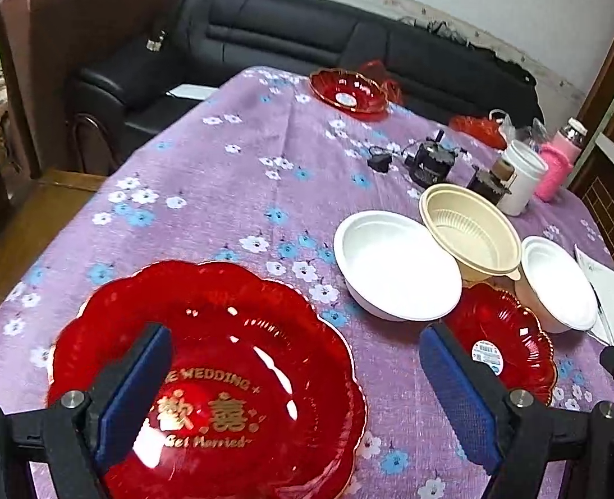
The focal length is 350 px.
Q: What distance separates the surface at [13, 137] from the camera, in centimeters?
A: 94.2 cm, roughly.
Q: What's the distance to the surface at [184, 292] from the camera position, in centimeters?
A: The camera is 24.1 cm from the surface at [184, 292].
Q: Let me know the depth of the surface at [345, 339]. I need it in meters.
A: About 0.296 m from the camera.
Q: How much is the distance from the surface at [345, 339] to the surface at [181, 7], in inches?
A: Roughly 63.9 in.
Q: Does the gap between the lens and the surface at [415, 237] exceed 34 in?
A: No
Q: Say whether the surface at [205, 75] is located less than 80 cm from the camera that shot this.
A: No
